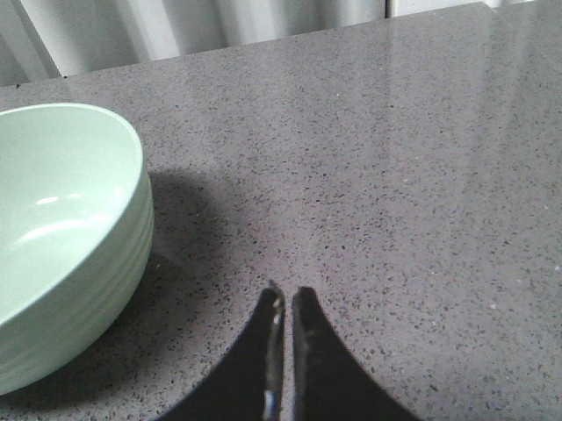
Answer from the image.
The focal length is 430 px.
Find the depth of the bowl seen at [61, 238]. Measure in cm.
roughly 32 centimetres

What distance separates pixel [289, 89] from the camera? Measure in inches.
roughly 18 inches

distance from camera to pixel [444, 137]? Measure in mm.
roughly 358 millimetres

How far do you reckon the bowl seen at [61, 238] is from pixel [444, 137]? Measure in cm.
roughly 31 centimetres

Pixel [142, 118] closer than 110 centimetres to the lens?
yes

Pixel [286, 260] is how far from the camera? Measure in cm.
roughly 29 centimetres

